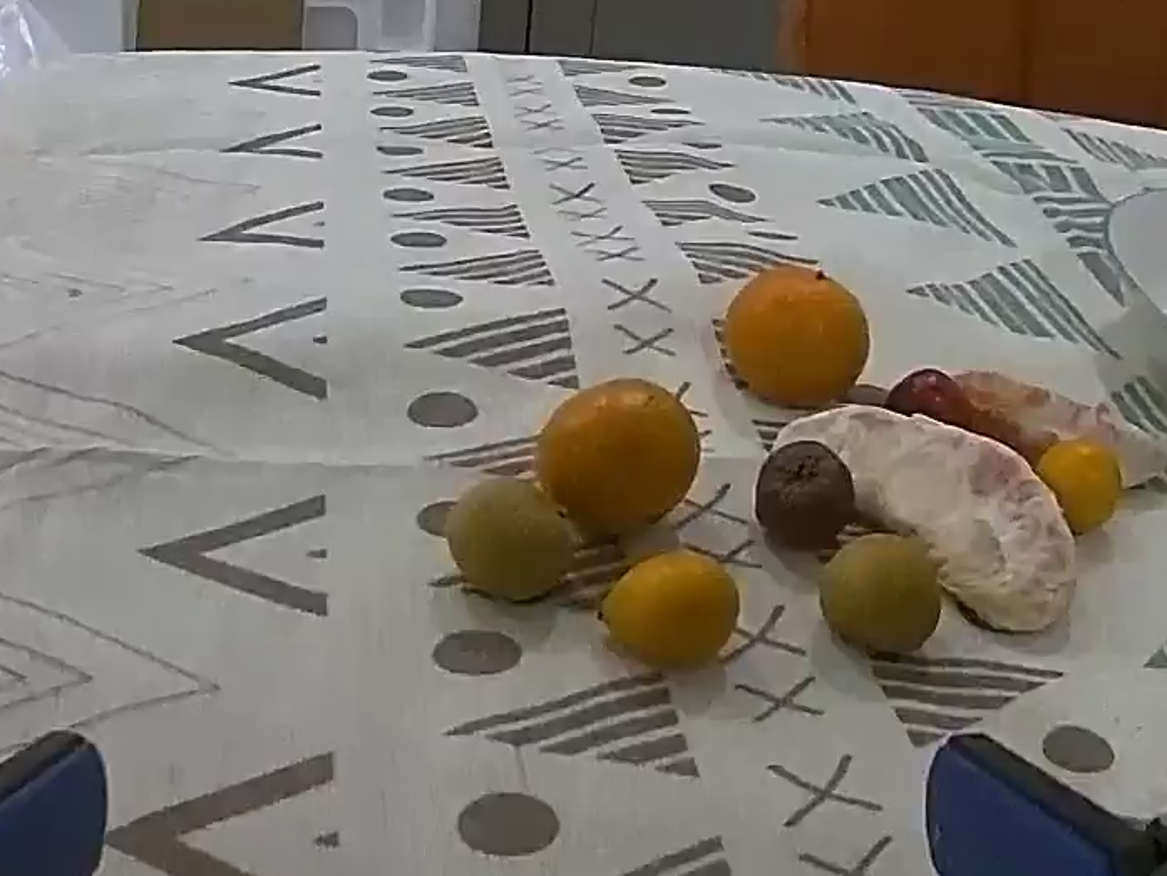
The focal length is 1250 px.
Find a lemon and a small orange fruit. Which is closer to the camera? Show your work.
Lemon: pixel (668, 612), depth ≈ 25.9 cm
Small orange fruit: pixel (1079, 474), depth ≈ 30.8 cm
Depths: 25.9 < 30.8
Closer to the camera: lemon
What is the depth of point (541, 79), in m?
0.580
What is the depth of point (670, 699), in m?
0.256
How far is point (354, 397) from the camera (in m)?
0.339
